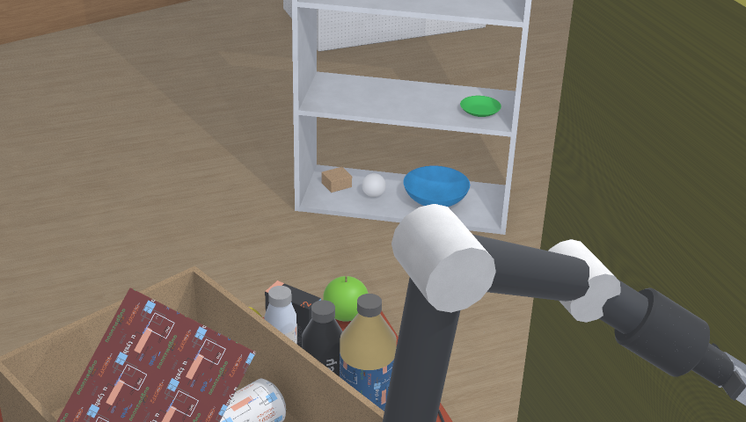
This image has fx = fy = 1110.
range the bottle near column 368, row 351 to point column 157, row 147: 2.1m
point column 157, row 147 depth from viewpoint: 3.3m
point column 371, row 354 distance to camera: 1.3m
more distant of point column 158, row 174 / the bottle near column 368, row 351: Point column 158, row 174
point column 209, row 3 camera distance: 4.3m
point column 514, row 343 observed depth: 2.6m
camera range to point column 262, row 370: 1.5m
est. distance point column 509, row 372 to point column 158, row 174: 1.2m
